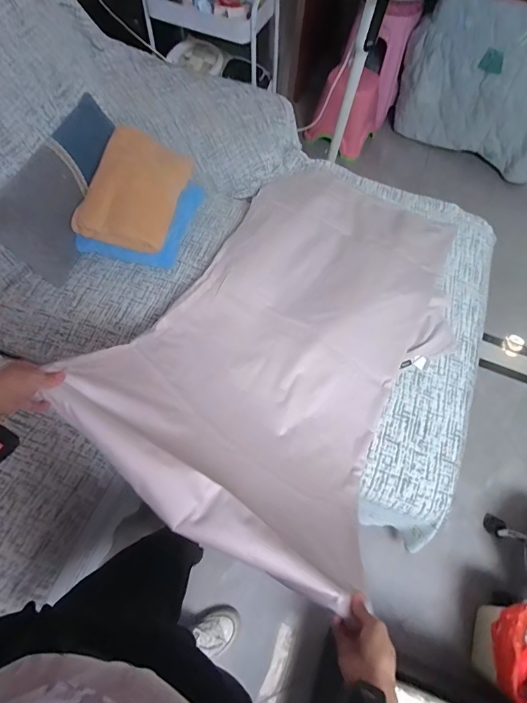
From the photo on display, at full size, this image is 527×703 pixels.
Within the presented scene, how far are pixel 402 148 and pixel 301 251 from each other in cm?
142.1

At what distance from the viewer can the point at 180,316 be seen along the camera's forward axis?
3.285 feet

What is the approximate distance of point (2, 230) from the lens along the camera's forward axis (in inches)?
41.32

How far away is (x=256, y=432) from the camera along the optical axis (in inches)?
34.40

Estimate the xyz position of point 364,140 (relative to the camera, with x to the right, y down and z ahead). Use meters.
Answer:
(0.574, -1.199, 2.159)

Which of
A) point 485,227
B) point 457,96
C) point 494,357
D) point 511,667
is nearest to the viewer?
point 511,667

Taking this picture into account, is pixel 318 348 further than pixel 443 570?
No

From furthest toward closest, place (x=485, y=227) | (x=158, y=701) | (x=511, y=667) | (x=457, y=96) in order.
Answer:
(x=457, y=96), (x=485, y=227), (x=511, y=667), (x=158, y=701)

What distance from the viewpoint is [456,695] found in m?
1.103

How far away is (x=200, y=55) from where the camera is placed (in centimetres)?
153.6

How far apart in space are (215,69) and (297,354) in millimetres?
1281

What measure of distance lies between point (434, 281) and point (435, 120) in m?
1.533

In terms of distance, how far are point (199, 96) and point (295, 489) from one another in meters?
1.348

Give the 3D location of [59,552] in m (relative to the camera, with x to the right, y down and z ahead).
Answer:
(-0.475, 0.466, 0.882)

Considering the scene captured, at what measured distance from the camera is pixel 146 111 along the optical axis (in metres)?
1.329

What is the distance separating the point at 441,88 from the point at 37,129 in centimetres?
198.0

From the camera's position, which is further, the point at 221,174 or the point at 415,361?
the point at 221,174

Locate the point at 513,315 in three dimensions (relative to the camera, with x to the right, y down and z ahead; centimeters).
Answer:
(130.9, -18.9, 198.4)

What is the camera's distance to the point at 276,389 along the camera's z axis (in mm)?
957

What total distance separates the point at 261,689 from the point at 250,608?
0.659 ft

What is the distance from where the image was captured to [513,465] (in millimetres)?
1445

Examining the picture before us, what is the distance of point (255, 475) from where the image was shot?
2.579ft

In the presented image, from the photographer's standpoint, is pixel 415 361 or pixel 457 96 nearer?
pixel 415 361
